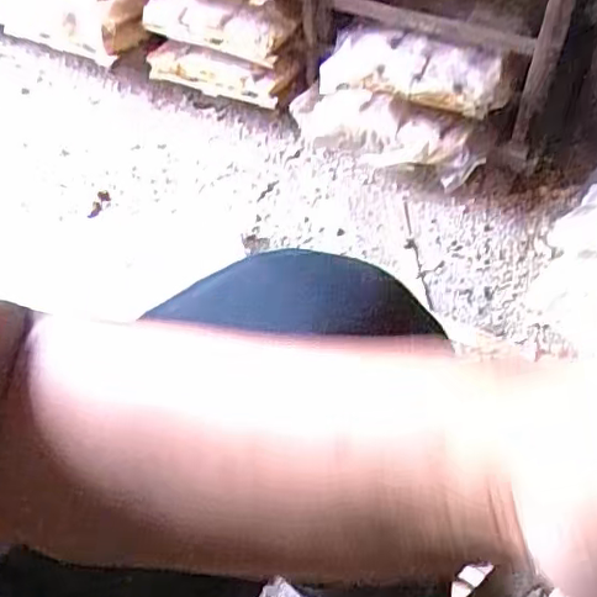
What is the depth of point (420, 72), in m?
0.92
